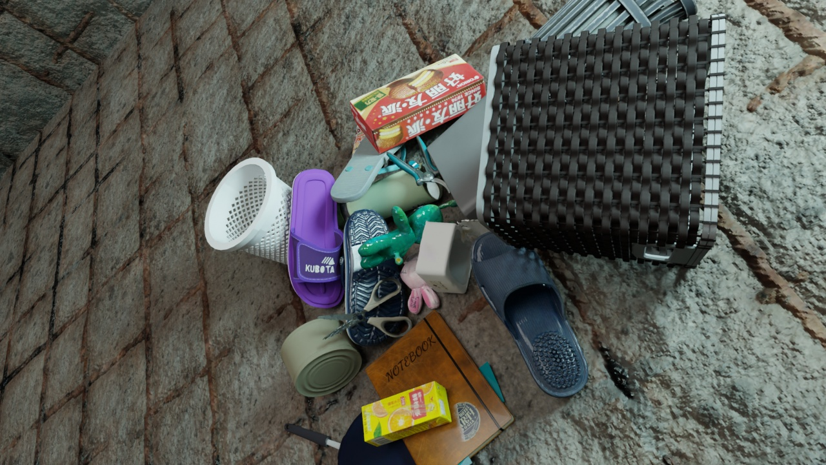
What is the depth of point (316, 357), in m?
1.010
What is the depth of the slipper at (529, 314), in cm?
83.2
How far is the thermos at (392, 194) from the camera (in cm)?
114.2
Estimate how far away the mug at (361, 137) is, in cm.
122.2
